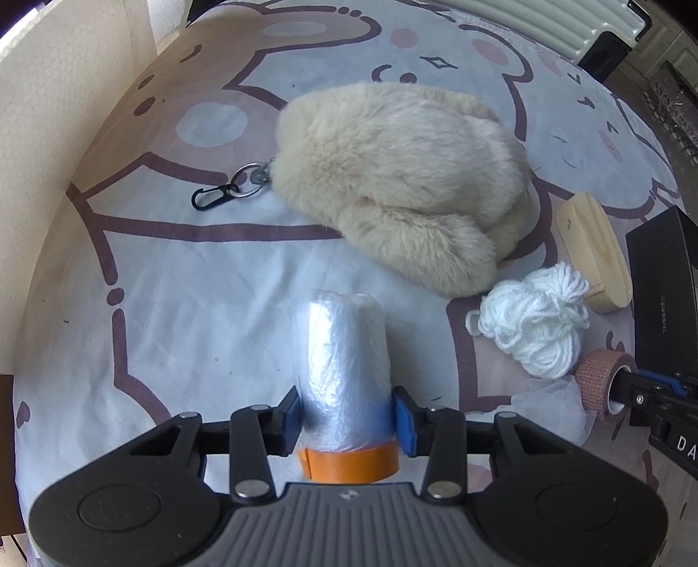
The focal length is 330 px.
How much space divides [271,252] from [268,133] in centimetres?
9.6

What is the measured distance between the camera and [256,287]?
0.585 feet

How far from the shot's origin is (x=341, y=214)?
14.9 cm

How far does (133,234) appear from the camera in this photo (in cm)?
18.2

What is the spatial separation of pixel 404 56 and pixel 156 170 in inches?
9.56

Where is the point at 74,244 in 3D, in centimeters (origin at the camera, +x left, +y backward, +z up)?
(21.1, -18.0, 5.8)

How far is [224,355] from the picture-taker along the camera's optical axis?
17.1cm

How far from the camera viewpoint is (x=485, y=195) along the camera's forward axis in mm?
140

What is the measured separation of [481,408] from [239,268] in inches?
6.37

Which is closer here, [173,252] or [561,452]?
[561,452]

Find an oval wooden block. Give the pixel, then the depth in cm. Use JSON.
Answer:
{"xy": [593, 253], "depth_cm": 17.9}

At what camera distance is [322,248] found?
184mm

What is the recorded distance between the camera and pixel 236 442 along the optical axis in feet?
0.261

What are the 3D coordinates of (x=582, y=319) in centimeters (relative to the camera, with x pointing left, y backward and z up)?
(-12.7, -14.4, 0.0)

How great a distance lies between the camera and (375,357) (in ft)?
0.448

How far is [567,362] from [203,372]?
0.661ft

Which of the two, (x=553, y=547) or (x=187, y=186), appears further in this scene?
(x=187, y=186)

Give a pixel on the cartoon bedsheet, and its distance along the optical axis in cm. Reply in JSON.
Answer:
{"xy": [175, 284], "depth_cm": 17.7}

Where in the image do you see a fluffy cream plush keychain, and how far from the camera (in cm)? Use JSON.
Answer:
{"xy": [406, 183], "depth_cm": 13.2}

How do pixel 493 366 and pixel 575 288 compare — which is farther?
pixel 493 366
